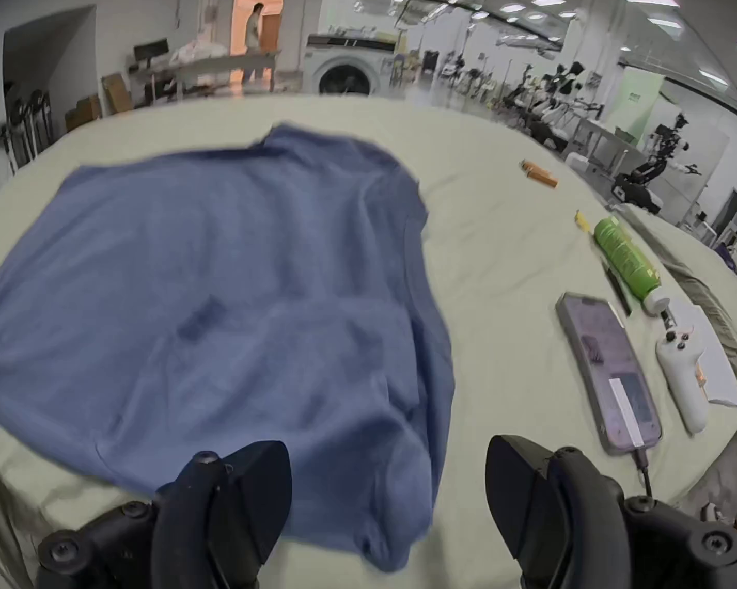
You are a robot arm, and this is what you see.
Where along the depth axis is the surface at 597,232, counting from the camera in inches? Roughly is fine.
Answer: About 15 inches.
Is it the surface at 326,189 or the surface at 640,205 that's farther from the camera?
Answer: The surface at 640,205.
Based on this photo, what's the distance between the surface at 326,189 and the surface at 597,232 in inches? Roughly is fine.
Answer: About 17 inches.
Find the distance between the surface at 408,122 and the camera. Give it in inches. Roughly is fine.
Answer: About 27 inches.
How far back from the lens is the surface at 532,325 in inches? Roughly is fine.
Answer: About 9 inches.
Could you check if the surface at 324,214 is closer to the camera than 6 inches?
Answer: Nope.
